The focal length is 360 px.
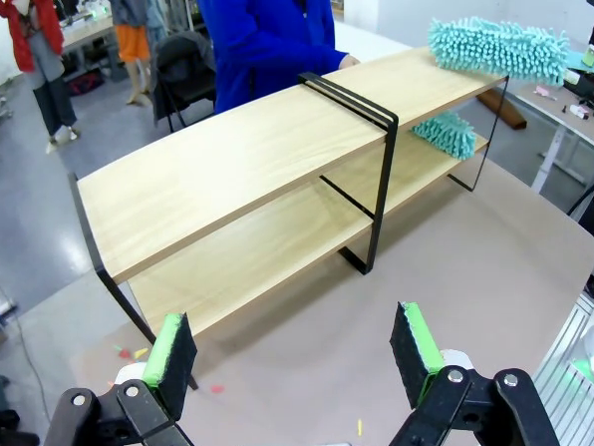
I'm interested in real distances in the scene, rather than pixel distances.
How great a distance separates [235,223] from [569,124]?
165.0 cm

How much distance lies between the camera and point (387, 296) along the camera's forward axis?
68.9cm

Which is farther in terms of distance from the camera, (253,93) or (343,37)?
(343,37)

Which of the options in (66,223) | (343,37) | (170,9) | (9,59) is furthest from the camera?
(9,59)

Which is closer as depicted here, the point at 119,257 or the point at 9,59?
the point at 119,257

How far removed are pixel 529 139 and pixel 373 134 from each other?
2804 millimetres

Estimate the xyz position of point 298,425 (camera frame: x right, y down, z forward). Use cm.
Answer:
(0.3, 33.1, 52.9)

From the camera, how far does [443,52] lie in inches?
23.98

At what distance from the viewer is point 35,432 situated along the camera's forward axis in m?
1.036

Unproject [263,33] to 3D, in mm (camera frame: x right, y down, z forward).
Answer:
(-72, -415, 718)

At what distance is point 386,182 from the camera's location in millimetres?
540

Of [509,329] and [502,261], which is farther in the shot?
[502,261]

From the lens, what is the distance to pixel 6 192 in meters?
2.106

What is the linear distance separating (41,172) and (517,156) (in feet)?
11.808

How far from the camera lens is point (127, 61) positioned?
243.6cm

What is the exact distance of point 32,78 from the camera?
201.8cm

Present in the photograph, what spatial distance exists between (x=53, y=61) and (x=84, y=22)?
1.315 metres

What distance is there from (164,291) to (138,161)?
20.5cm

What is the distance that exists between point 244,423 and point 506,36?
2.651 ft

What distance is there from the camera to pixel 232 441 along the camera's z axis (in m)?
0.511

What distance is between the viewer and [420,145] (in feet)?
2.476

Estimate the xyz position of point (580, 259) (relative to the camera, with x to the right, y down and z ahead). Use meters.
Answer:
(0.722, 0.091, 0.717)

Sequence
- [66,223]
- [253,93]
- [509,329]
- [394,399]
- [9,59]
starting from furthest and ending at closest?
[9,59] > [66,223] > [253,93] > [509,329] > [394,399]
